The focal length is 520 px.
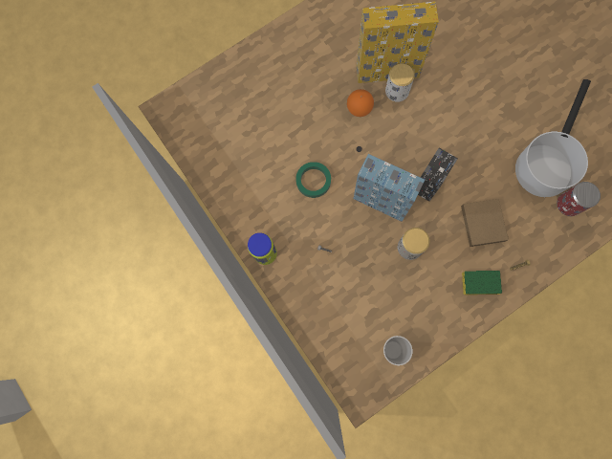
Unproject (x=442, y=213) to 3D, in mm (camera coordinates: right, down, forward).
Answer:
(404, -47, 1536)

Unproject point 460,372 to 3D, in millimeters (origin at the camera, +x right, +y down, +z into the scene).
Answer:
(633, 586, 2126)

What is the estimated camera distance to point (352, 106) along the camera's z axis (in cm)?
155.5

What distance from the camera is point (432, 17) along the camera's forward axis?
1350 millimetres

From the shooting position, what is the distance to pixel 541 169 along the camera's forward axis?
5.084 feet

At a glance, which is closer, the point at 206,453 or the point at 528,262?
the point at 528,262

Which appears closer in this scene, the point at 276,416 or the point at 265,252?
the point at 265,252

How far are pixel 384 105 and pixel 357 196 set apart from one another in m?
0.323

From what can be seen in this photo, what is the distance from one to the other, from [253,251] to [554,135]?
36.29 inches

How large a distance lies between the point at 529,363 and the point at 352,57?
141.7 cm

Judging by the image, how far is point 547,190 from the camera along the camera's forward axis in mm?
1474

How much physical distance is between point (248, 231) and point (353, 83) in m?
0.574

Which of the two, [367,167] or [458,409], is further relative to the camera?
[458,409]

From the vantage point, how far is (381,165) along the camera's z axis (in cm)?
133.1

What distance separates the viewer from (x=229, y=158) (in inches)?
62.96

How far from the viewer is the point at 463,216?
5.021 feet

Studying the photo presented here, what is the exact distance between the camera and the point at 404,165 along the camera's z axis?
1.573 m

